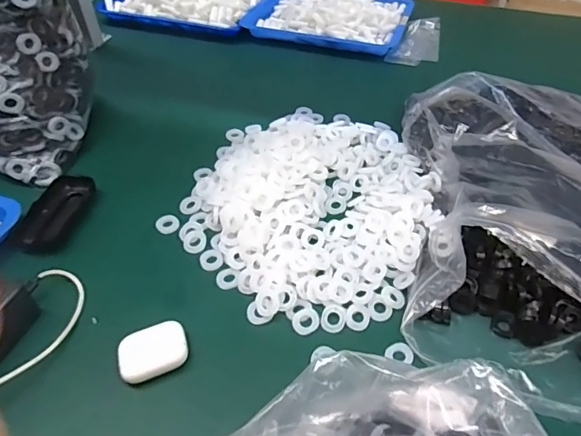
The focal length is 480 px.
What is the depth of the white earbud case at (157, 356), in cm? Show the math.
Edge pixels: (117, 365), (187, 340)
Real size: about 6.8 cm
Apparent size = sqrt((187 - 117)^2 + (365 - 340)^2) = 74 px
Distance = focal length * real size / apparent size = 480 * 6.8 / 74 = 44.1 cm
